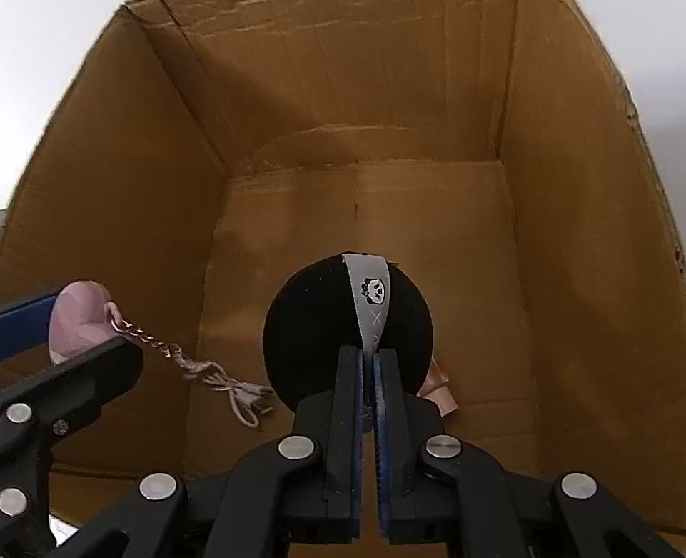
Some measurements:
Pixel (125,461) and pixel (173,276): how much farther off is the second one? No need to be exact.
3 inches
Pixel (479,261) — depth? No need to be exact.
12 inches
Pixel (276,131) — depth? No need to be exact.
13 inches
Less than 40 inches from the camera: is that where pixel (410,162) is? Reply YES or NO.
YES
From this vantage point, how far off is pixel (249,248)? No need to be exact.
14 inches
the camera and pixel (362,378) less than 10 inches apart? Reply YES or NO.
YES
